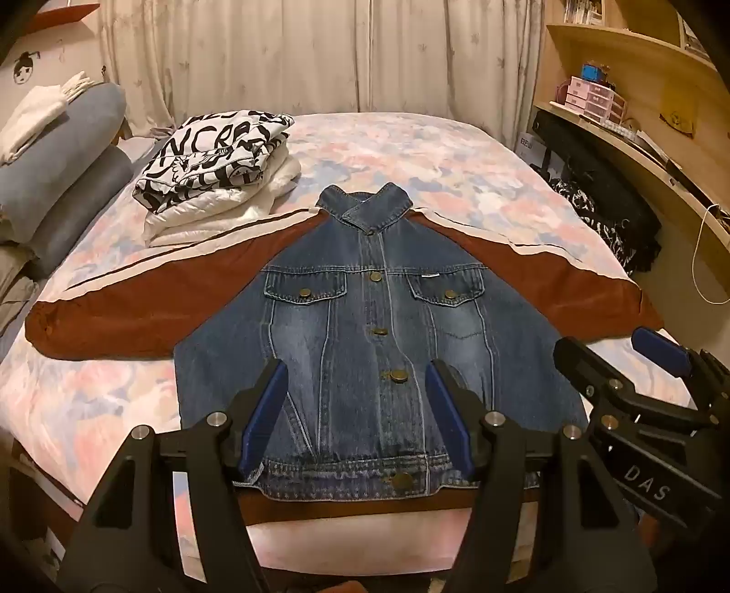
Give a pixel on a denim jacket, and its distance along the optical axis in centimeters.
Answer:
(365, 301), 39.1 centimeters

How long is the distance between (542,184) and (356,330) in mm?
782

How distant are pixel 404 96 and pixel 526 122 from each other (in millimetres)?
740

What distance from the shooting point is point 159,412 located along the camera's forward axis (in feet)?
0.855

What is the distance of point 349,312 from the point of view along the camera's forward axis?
1.232ft

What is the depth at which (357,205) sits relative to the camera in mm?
558

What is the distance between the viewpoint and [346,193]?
610 millimetres

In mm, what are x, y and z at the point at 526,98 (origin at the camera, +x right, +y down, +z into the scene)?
(962, -1083, 1105)

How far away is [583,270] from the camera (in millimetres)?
451

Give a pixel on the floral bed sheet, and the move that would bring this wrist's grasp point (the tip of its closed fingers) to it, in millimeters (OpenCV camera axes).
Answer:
(411, 146), offset (180, -509, 710)

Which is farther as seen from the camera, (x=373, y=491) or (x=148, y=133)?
(x=148, y=133)

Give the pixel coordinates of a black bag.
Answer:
(607,215)

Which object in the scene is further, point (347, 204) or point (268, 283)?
point (347, 204)

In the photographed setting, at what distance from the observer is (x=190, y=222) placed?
47.9cm

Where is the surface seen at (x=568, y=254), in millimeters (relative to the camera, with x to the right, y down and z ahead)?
(467, -75, 489)

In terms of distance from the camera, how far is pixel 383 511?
0.198 m

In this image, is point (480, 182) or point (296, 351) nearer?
point (296, 351)

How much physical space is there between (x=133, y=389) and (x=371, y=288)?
38.0 centimetres

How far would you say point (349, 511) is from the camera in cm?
19.7

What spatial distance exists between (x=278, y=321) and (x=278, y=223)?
9.21 inches
